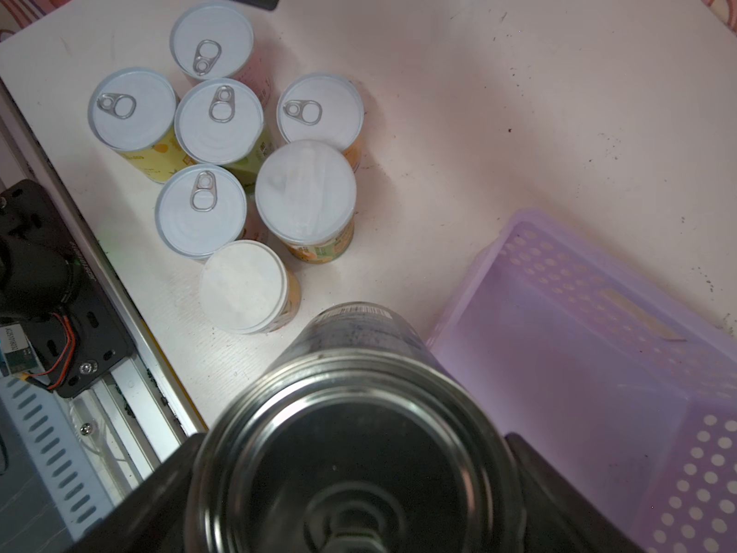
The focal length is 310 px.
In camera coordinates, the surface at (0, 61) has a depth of 0.326 meters.
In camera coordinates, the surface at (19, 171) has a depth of 0.306 meters.
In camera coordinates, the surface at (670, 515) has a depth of 0.263 meters.
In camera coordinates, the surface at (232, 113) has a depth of 0.262 meters.
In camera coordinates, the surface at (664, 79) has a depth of 0.360 meters.
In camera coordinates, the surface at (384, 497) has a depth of 0.083 meters.
